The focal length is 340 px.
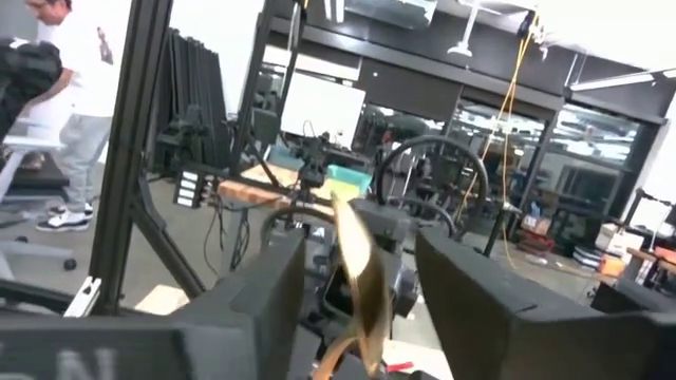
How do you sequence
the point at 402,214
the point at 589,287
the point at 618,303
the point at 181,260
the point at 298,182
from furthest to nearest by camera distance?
the point at 589,287
the point at 618,303
the point at 298,182
the point at 181,260
the point at 402,214

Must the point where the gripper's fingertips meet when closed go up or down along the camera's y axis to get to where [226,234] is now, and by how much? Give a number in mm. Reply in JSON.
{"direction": "down", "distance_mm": 211}

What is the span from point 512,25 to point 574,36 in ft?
2.44

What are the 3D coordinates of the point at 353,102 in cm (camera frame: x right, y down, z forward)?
(18.0, -91.0, 374.4)

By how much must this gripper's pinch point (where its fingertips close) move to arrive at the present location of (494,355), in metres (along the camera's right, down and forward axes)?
(0.020, 0.015, -0.042)

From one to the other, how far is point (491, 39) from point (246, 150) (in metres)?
4.11

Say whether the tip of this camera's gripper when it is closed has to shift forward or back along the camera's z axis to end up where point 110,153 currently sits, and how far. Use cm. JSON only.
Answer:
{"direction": "forward", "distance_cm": 33.2}

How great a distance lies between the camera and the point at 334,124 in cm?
372.6

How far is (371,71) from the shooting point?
469.9 cm

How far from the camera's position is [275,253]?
0.09 m

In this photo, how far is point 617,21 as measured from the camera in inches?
146.88

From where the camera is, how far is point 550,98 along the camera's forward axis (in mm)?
4738

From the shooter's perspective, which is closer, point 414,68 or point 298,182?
point 298,182

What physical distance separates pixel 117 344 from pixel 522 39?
561.2 centimetres

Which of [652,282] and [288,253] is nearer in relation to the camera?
[288,253]

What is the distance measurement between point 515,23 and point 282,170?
4229mm

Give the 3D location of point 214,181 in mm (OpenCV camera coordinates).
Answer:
(-612, -28, 1732)

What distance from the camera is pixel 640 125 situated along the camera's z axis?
478.2 centimetres

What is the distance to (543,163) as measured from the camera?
4.89 metres

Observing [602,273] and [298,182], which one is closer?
[298,182]

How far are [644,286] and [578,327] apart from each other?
13.660 feet

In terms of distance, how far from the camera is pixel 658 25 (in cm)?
354.5

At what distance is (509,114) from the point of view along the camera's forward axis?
15.636ft

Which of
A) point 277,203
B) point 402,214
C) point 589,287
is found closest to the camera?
point 402,214

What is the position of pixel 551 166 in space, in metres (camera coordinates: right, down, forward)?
(3.079, -0.292, 4.892)

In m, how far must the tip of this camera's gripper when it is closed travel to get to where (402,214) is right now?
0.20

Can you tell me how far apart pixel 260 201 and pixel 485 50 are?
4316 millimetres
